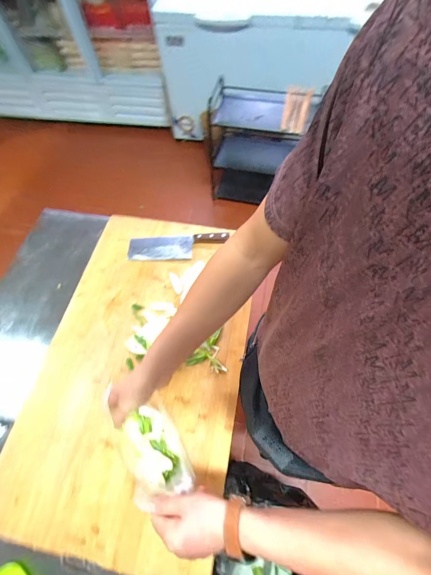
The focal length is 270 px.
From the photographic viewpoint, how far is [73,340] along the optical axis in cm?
73.8

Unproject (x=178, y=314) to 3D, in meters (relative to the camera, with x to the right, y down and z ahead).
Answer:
(-0.061, 0.044, 0.440)

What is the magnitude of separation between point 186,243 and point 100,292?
11.76 inches

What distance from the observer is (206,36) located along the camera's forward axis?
5.893 ft

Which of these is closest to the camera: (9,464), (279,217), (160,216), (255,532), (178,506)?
(279,217)

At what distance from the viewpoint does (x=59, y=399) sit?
0.680 metres

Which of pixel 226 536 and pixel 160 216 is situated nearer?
pixel 226 536

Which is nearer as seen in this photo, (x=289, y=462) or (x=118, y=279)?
(x=289, y=462)

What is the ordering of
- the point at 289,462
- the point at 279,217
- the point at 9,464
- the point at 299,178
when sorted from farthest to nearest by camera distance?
the point at 9,464 → the point at 289,462 → the point at 279,217 → the point at 299,178

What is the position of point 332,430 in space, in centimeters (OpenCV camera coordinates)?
(13.6, 16.7, 31.5)

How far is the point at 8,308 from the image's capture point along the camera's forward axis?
0.827 metres

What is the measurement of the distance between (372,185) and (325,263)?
86 mm

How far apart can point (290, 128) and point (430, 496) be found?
1629 mm

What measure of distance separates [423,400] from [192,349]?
12.54 inches

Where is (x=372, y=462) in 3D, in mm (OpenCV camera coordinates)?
(162, 180, 278)

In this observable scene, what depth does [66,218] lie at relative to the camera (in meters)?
0.988

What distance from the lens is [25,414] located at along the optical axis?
672mm

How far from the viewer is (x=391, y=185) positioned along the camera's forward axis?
19.7 centimetres

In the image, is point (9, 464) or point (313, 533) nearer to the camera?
point (313, 533)

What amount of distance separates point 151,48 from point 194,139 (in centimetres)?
73.8

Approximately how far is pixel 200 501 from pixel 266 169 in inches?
74.48

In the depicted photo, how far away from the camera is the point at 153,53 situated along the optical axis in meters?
2.189

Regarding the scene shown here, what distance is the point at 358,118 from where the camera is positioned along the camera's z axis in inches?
7.87
